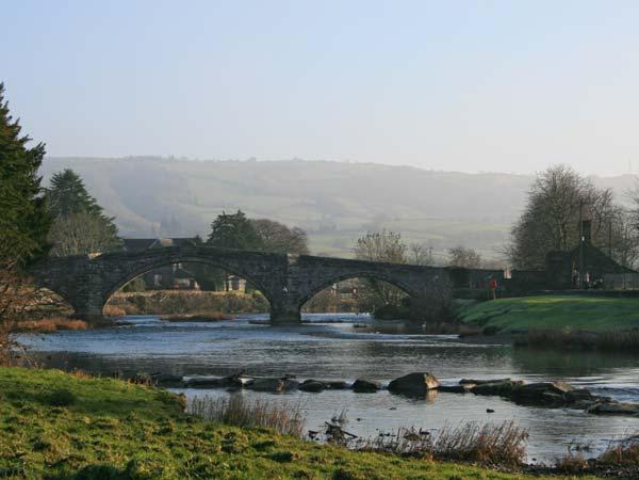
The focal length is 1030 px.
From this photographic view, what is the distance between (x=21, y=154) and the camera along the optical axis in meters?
54.3

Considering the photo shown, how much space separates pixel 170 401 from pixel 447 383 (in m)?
12.1

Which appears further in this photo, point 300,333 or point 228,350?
point 300,333

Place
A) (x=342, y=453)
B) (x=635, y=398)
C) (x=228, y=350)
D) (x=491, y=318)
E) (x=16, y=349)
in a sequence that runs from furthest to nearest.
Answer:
(x=491, y=318), (x=228, y=350), (x=16, y=349), (x=635, y=398), (x=342, y=453)

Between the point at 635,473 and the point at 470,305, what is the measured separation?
201ft

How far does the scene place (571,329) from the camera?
5366 centimetres

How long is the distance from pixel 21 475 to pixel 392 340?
45710 mm

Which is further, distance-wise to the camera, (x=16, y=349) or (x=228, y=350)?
(x=228, y=350)

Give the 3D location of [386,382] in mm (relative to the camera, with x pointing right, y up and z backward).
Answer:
(2261, -4829, -34844)

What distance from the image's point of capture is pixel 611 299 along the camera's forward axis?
64250 millimetres

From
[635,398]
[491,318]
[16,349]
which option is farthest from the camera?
[491,318]

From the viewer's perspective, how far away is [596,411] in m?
27.0

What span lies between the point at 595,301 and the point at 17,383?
4561cm

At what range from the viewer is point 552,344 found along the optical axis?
5069 centimetres

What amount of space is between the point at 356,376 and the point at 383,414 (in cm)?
1119

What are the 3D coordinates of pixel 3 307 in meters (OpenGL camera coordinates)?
(-8.82, -1.89, -28.66)

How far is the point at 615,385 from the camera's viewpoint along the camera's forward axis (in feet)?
108

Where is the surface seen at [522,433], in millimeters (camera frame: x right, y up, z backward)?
(4174, -3977, -21109)

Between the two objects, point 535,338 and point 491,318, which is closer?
point 535,338

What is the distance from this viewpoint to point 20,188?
5381cm

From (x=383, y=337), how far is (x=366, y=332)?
742cm

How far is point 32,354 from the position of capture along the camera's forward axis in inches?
1778

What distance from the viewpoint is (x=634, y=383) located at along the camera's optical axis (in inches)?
1319
